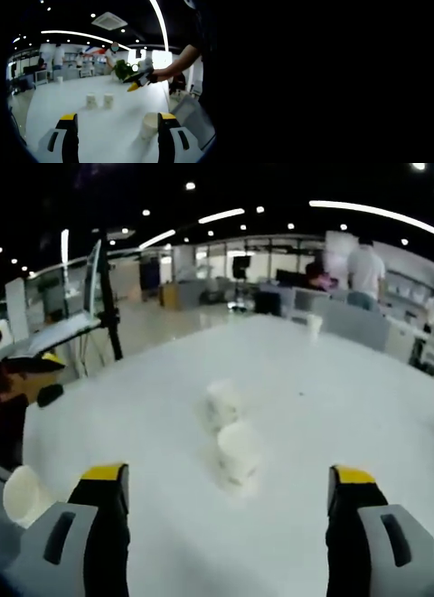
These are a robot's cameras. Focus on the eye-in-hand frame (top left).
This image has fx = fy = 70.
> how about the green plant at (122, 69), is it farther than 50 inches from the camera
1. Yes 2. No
2
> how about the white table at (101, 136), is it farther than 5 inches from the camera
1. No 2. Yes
2
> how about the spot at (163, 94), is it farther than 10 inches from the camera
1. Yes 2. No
1
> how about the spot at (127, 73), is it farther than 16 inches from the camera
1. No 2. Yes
2
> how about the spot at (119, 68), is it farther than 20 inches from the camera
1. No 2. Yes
2
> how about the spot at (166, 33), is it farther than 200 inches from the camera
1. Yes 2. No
2
